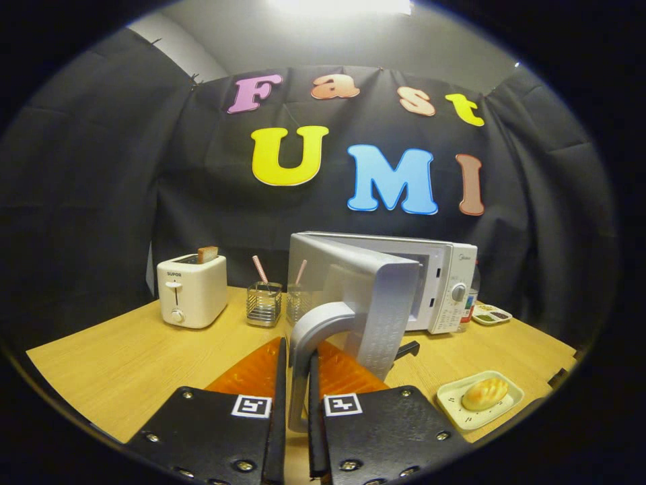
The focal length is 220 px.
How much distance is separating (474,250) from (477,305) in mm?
360

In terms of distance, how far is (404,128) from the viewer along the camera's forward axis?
0.76 meters

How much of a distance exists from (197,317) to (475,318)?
0.72 m

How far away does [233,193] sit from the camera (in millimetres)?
769

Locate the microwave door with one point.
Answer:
[361, 296]

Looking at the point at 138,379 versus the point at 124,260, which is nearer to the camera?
the point at 138,379

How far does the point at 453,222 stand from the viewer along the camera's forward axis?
2.469ft

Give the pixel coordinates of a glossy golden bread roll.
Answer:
[484,393]

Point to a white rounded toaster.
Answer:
(192, 289)

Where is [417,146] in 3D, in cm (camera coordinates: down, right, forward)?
(-44.3, 39.3, 75.8)

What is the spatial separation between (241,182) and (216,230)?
0.23 m

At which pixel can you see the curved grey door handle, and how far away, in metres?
(309, 343), 0.114 metres

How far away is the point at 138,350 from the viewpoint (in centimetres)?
23.8

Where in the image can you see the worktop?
(129, 364)

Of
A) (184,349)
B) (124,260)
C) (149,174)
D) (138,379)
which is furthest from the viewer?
(149,174)

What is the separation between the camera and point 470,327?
45.9 cm

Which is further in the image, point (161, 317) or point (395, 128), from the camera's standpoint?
point (395, 128)

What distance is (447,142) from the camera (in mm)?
754

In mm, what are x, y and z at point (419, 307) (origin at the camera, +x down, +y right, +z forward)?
(158, 216, 432)

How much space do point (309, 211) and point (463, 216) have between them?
2.003ft

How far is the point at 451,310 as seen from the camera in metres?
0.41

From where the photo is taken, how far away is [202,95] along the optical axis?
0.80 m

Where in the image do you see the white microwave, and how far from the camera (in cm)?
(445,283), 40.1 cm
